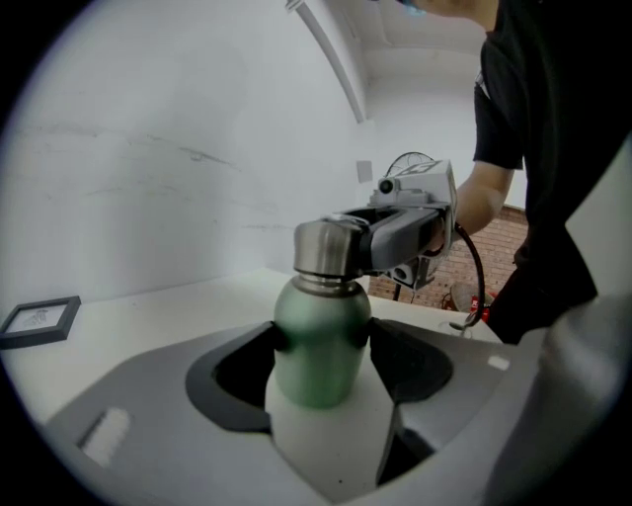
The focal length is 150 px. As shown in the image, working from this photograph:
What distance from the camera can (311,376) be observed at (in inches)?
3.65

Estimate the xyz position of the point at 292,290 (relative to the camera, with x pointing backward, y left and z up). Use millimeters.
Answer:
(-99, 17, -26)

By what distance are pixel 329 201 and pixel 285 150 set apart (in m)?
0.42

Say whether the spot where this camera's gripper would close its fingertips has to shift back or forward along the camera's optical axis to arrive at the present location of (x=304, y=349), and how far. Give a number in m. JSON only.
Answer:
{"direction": "back", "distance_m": 0.019}

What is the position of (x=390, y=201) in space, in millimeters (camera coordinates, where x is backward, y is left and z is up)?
(-165, -88, 62)

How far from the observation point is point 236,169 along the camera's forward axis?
32.2 cm

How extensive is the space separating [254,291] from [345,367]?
0.26 metres

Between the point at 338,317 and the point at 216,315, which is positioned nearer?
the point at 338,317

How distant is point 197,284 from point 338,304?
1.096ft

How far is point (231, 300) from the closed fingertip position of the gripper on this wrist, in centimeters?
22.1

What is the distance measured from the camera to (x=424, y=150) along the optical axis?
1127mm

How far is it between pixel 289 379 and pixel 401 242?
13.1cm

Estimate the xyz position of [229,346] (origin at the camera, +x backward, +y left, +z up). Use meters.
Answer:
(-0.066, 0.048, -0.051)

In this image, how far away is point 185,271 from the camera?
0.827 ft

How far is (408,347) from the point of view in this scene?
0.223 feet

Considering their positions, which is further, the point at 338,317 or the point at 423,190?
the point at 423,190

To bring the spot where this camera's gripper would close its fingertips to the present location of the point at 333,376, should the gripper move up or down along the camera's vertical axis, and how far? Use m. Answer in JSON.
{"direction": "down", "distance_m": 0.041}

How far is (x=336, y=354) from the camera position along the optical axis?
9.2 cm

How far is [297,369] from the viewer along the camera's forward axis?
0.09 metres

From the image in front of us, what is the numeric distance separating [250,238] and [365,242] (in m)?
0.39

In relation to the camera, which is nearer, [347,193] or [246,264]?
[246,264]

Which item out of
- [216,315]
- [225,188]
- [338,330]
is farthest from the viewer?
[225,188]

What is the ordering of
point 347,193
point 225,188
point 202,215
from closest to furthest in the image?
point 202,215, point 225,188, point 347,193

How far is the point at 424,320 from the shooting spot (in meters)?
0.23

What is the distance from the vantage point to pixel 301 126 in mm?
508

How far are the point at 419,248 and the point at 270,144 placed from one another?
1.648ft

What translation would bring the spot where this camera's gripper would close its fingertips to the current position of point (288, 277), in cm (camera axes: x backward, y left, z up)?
(-31.1, 9.2, -1.8)
